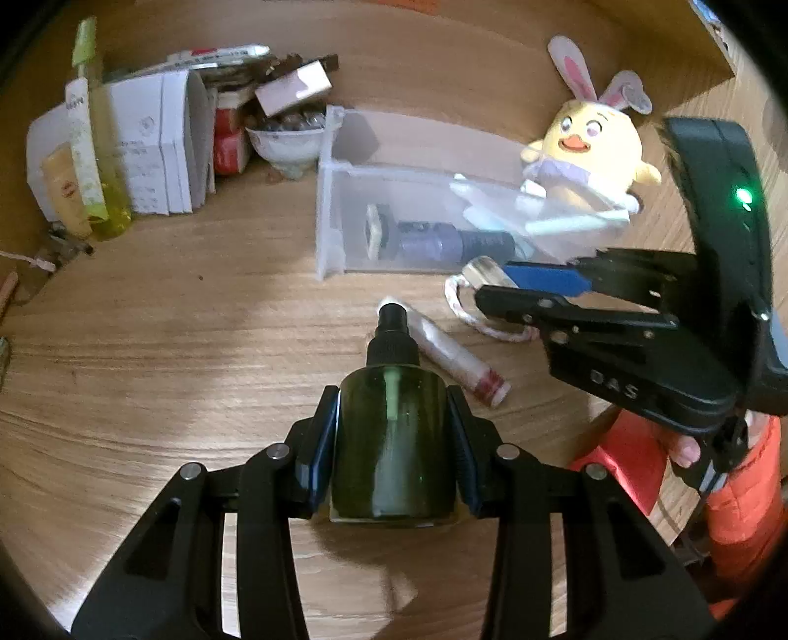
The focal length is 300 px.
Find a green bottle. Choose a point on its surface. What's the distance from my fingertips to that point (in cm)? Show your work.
Where the fingertips would meet: pixel (392, 397), depth: about 13.1 cm
Green bottle: pixel (392, 447), depth: about 8.3 cm
Ahead = object depth - fingertip depth = 8.3 - 13.1 = -4.8 cm
Right of the fingertips: about 0.0 cm
Down from the fingertips: about 0.3 cm
Distance = sqrt(ahead^2 + right^2 + down^2) = sqrt((-4.8)^2 + 0.0^2 + 0.3^2) = 4.8 cm
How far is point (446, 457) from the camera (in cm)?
8.7
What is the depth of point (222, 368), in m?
0.137
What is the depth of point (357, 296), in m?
0.187
